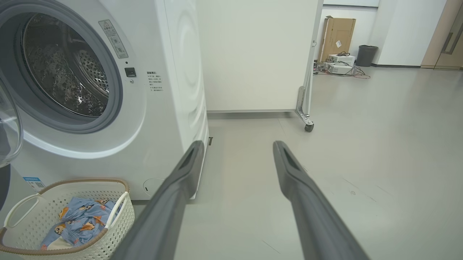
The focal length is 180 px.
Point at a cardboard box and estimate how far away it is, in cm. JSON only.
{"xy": [340, 34], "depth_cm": 252.2}
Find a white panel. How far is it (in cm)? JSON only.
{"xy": [253, 54], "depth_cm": 96.6}
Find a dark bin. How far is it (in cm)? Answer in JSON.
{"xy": [368, 55], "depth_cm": 244.5}
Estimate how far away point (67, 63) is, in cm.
66.9
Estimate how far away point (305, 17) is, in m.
0.872
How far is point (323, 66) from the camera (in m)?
2.366
